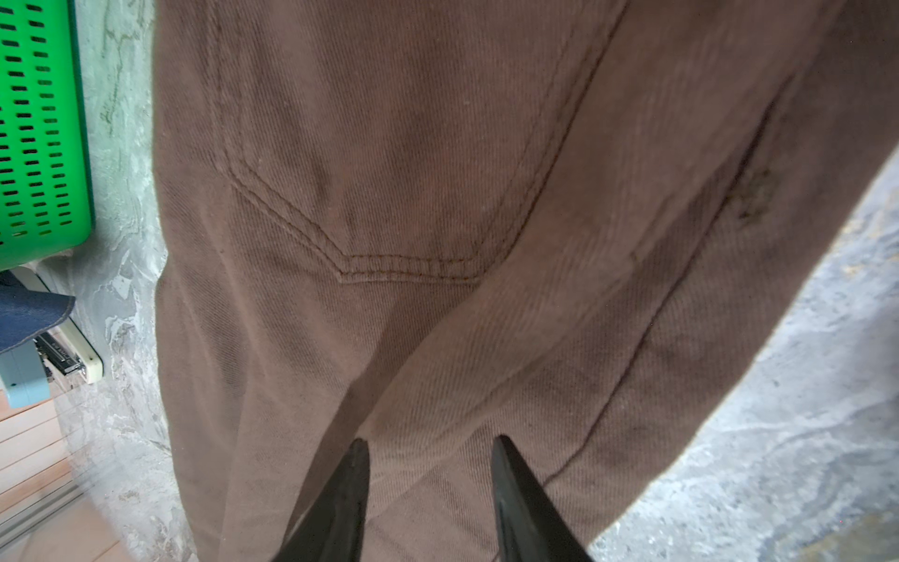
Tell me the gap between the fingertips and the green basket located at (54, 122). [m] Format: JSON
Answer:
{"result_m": 0.301}
